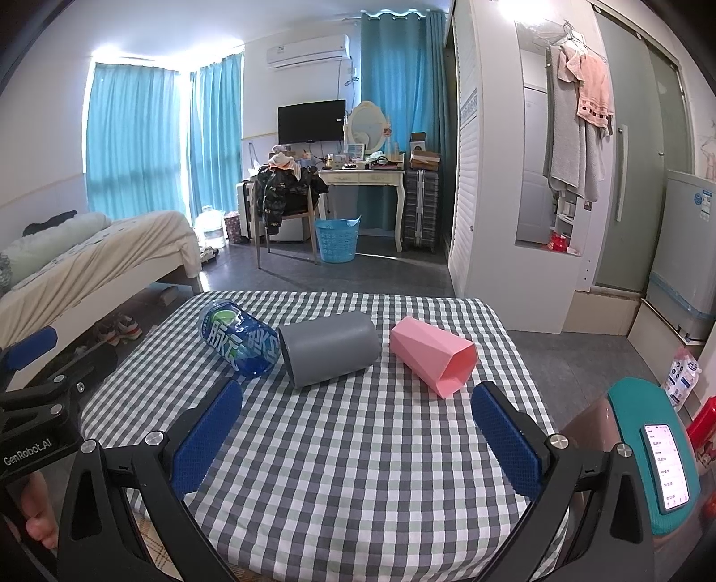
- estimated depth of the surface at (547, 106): 758 mm
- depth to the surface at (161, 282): 1563 mm
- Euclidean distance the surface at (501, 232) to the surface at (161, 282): 2060 mm
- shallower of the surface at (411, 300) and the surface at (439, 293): the surface at (411, 300)
